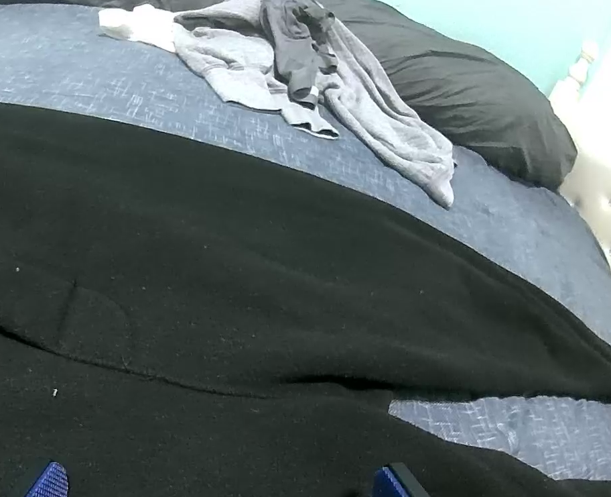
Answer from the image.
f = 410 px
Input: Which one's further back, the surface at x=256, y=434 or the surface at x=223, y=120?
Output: The surface at x=223, y=120, it's more distant.
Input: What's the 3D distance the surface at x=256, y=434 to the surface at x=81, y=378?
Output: Around 0.063 m.
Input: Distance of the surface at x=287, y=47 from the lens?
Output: Somewhere near 0.547 m.
